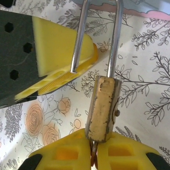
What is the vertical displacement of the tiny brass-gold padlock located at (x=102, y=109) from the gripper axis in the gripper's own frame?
Up: 29 millimetres

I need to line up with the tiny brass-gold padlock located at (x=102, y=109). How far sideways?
Right: 4 millimetres

